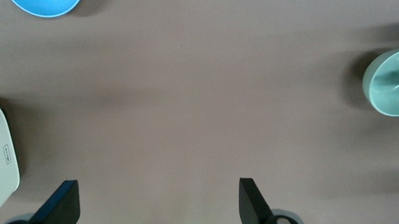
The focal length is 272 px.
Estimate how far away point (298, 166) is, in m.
0.613
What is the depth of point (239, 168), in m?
0.609
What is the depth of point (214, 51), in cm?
52.3
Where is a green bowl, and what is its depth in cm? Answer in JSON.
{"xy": [383, 82], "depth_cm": 53.1}
